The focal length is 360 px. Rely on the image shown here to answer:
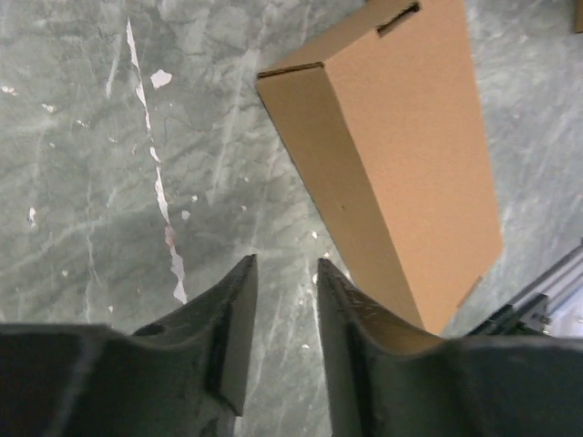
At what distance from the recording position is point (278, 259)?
20.4cm

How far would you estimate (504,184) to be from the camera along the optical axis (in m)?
0.350

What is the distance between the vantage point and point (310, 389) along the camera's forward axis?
242 millimetres

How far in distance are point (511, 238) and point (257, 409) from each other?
1.069ft

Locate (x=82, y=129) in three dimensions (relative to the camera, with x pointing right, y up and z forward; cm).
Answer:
(-8.0, 3.5, 13.7)

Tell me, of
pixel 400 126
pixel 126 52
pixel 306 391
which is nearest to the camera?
pixel 126 52

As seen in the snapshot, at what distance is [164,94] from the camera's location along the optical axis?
151 mm

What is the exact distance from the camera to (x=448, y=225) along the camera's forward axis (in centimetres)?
20.5

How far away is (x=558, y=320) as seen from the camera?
21.17 inches

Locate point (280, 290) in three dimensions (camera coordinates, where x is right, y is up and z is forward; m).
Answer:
(-0.006, -0.041, 0.210)

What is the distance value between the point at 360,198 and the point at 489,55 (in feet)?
0.706

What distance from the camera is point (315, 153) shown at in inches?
6.92

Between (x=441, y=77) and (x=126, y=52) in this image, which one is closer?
(x=126, y=52)

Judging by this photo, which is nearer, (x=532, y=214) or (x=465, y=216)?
(x=465, y=216)

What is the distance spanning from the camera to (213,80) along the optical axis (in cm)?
16.2

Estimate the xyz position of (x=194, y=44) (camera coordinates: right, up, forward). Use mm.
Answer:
(-42, 77, 154)

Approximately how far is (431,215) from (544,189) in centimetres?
31.4

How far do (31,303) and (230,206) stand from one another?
9.1 cm

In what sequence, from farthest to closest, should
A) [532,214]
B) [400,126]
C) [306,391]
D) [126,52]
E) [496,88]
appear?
[532,214] > [496,88] > [306,391] > [400,126] > [126,52]

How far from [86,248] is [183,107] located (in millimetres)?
73

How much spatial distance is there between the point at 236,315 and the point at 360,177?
0.091 m

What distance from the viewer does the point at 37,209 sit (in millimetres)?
133

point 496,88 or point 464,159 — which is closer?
point 464,159
